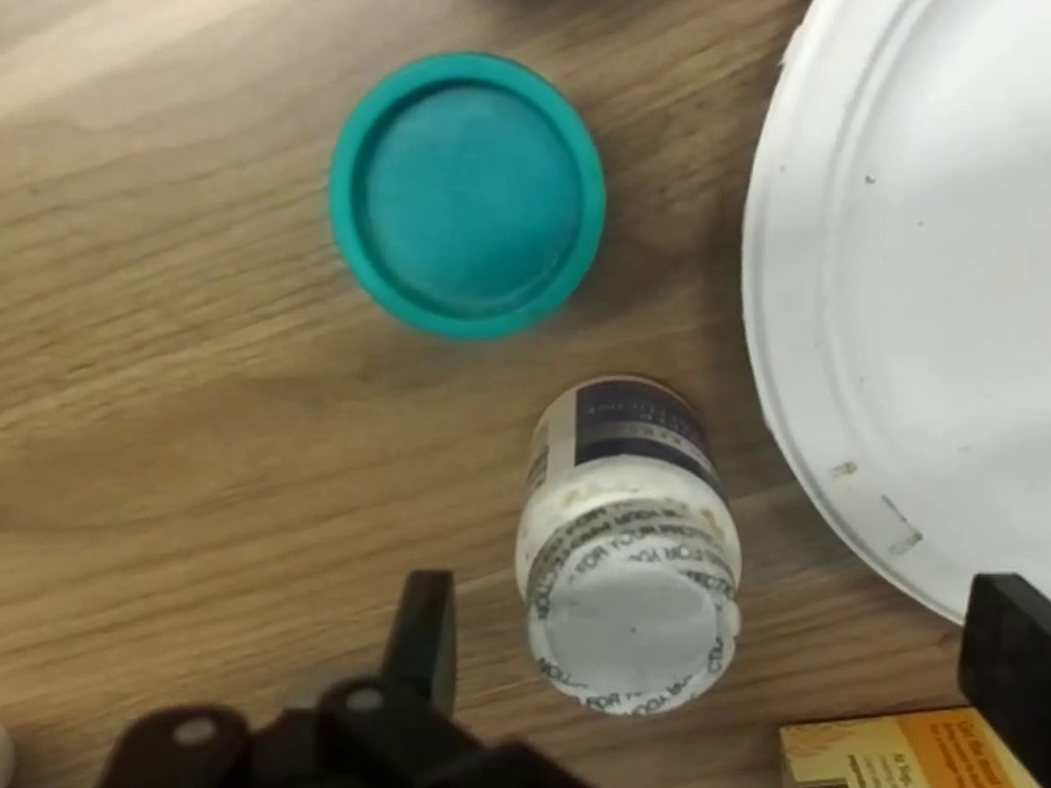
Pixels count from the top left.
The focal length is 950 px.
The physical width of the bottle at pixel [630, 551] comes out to 4.3 cm.
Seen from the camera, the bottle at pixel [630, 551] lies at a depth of 16.9 cm.
